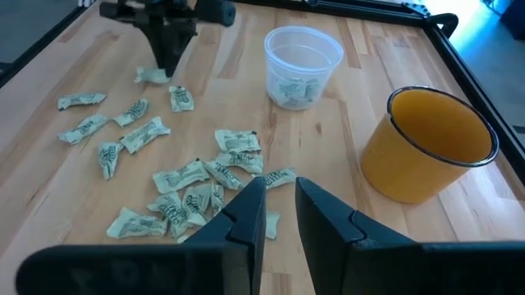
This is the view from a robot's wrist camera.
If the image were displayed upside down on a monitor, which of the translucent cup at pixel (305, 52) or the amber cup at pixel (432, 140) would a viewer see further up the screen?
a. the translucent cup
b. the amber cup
b. the amber cup
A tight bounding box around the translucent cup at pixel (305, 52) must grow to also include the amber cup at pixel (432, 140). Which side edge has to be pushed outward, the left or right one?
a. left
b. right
b. right
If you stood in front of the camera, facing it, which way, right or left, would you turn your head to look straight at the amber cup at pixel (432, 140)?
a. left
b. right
a. left
